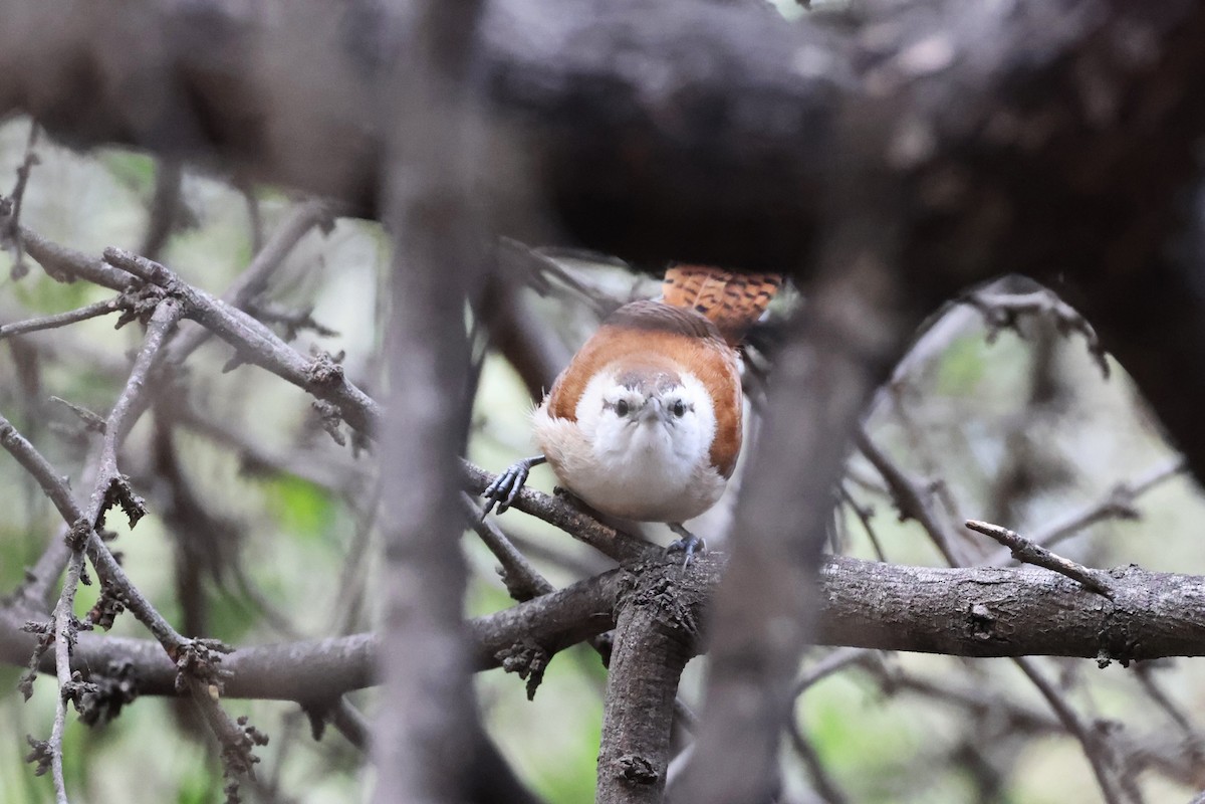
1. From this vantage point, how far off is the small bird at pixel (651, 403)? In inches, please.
Maybe 18.2 in.
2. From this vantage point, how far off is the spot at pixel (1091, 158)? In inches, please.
Maybe 10.9 in.
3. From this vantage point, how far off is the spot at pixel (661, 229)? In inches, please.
Maybe 11.4 in.
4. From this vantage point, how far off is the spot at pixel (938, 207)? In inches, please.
Maybe 10.5 in.
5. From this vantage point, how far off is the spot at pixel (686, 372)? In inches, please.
Maybe 18.9 in.
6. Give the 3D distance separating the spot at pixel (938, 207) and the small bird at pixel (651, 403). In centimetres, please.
About 20.1 cm, straight-line.
